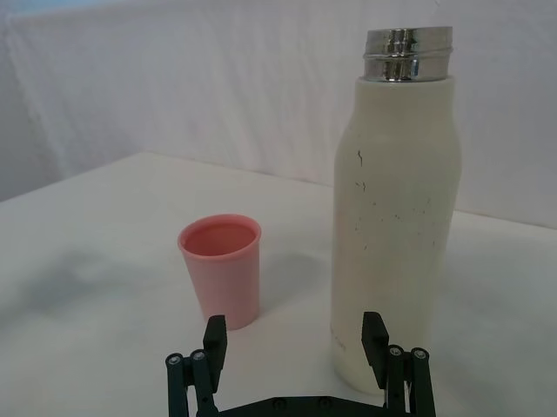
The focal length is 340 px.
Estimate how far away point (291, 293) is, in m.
0.34
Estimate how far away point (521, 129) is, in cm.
37.8
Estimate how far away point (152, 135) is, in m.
0.72
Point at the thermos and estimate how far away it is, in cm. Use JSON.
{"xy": [395, 217], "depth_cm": 18.1}
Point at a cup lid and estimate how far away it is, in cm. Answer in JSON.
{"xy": [223, 269], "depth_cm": 25.7}
